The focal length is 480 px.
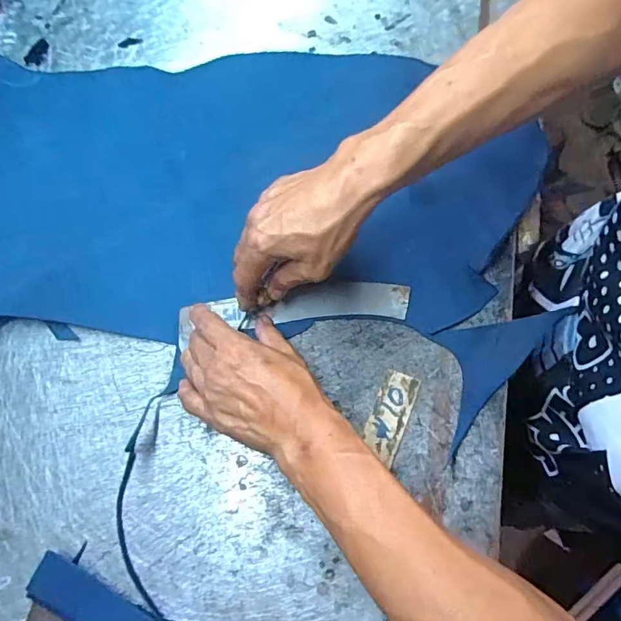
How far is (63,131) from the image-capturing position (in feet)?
1.72

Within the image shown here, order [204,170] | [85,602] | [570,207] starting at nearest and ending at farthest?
1. [85,602]
2. [204,170]
3. [570,207]

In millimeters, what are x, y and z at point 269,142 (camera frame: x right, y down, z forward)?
(-44, -182, 520)

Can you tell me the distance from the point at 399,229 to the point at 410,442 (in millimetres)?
192

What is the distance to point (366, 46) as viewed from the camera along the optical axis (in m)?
0.53

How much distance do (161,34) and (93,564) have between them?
1.814ft

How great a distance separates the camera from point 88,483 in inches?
16.00

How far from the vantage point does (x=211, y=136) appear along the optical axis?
20.64 inches

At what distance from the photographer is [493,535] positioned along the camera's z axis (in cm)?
37.2

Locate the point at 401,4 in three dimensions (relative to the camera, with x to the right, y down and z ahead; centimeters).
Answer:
(10.2, -34.3, 54.1)

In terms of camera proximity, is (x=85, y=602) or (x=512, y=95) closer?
(x=512, y=95)

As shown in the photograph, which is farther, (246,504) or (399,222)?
(399,222)

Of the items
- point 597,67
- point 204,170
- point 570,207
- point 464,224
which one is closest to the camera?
point 597,67

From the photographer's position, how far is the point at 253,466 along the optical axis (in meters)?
0.40

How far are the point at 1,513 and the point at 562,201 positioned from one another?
63.80 inches

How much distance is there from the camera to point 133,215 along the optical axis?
1.645ft

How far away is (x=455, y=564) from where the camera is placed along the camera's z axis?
23.9 cm

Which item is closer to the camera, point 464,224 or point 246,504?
point 246,504

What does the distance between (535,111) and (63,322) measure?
1.399 ft

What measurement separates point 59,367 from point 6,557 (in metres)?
0.16

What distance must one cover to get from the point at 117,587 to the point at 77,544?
1.91 inches

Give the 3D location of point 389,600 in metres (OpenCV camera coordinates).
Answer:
(0.041, 0.149, 0.245)

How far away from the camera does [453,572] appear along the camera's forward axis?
0.24 metres
